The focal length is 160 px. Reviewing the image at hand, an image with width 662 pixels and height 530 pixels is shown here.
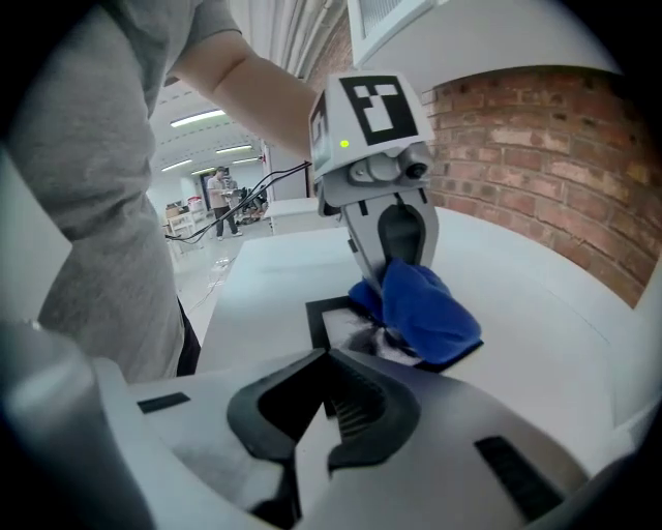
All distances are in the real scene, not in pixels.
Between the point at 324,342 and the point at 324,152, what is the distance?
0.540 feet

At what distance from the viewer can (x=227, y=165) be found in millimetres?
3504

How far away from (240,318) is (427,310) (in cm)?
19.5

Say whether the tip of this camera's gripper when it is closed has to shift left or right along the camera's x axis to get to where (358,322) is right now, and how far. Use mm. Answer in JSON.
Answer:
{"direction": "right", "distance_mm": 35}

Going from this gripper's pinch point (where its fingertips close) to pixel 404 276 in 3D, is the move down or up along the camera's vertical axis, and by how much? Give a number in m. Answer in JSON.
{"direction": "up", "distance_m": 0.047}

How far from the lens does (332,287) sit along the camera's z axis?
217 millimetres

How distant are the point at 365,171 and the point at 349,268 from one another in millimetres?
167

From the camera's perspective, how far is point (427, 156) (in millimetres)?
106

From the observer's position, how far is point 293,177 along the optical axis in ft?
6.714

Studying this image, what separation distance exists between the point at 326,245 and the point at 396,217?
0.224 meters

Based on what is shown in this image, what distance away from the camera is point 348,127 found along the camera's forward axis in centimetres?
9.2

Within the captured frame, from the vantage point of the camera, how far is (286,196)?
215.5cm

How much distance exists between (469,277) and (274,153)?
2.447 m

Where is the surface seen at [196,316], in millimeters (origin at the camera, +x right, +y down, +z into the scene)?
(-1401, 491, 1278)

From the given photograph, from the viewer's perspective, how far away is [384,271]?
5.50 inches

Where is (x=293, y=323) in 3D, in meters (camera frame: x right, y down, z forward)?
(-0.042, 0.060, 0.163)

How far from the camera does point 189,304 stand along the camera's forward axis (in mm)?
1407

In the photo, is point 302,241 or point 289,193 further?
point 289,193

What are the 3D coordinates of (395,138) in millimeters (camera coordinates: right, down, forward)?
(52, -106, 99)

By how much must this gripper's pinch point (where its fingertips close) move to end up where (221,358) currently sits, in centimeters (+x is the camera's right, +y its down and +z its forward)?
(-10.0, 3.5, 1.5)

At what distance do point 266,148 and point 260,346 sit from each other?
2468 mm

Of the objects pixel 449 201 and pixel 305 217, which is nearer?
pixel 449 201

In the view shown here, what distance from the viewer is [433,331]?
0.329 ft

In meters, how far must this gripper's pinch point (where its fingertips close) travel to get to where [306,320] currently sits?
0.064

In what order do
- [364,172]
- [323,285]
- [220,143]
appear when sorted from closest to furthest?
[364,172] < [323,285] < [220,143]

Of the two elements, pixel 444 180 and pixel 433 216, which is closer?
pixel 433 216

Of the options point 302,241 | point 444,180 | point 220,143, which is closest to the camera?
point 302,241
